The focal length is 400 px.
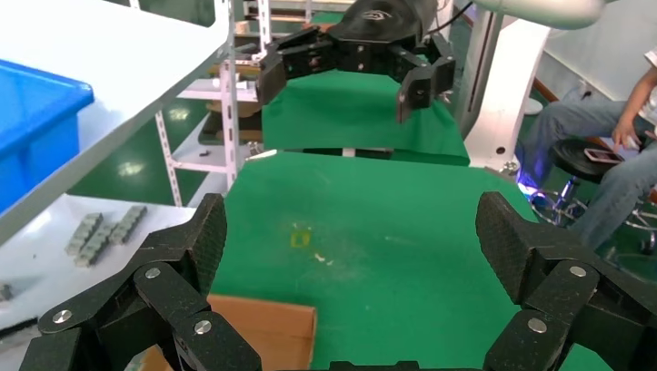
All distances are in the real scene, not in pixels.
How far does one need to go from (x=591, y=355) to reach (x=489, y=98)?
1.506m

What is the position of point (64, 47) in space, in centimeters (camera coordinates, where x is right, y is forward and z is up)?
(-37.3, 54.6, 19.6)

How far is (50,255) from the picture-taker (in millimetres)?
775

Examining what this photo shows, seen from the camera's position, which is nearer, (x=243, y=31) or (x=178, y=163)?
(x=178, y=163)

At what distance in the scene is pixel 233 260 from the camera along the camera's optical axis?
633 millimetres

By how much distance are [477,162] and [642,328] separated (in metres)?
2.066

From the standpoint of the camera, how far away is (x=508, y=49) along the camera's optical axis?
1697 mm

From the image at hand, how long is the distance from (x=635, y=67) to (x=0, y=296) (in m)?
3.483

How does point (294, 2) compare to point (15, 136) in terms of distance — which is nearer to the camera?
point (15, 136)

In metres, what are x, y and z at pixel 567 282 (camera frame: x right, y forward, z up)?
(0.061, 0.101, -0.025)

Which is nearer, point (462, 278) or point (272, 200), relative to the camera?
point (462, 278)

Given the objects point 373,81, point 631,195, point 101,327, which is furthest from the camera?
point 631,195

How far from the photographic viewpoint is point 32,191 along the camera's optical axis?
302 mm

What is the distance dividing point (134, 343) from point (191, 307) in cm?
2.4

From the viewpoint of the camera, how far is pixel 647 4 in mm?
2618

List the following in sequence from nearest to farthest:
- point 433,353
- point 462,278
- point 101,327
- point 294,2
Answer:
1. point 101,327
2. point 433,353
3. point 462,278
4. point 294,2

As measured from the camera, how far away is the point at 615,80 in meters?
2.849

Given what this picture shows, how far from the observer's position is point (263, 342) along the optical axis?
0.511 metres

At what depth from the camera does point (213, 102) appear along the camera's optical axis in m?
2.173

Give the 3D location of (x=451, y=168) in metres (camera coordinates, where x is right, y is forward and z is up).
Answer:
(0.277, 0.896, 0.039)

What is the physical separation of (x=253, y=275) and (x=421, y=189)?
39.5 centimetres

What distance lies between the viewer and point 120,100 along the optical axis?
453 mm

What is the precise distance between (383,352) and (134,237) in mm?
584
